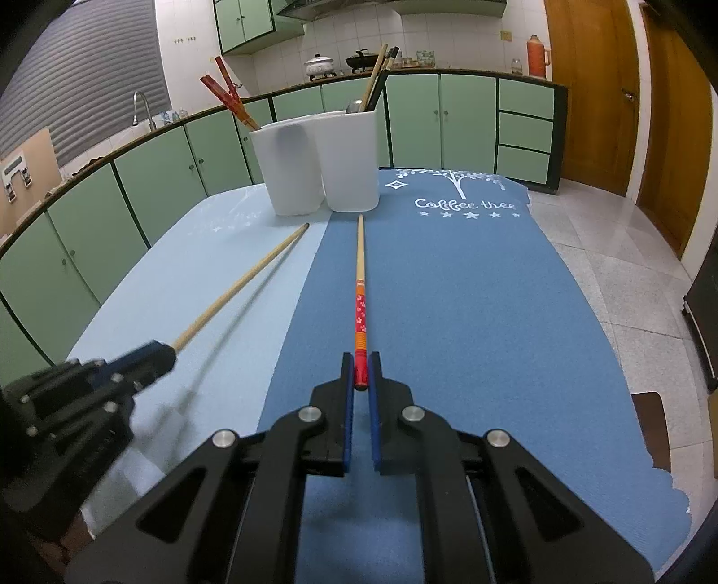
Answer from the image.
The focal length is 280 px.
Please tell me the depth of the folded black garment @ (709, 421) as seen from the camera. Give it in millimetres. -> I don't see the folded black garment anywhere in the frame.
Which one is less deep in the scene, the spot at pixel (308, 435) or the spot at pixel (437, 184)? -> The spot at pixel (308, 435).
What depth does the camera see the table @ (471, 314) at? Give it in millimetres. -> Around 188 mm.
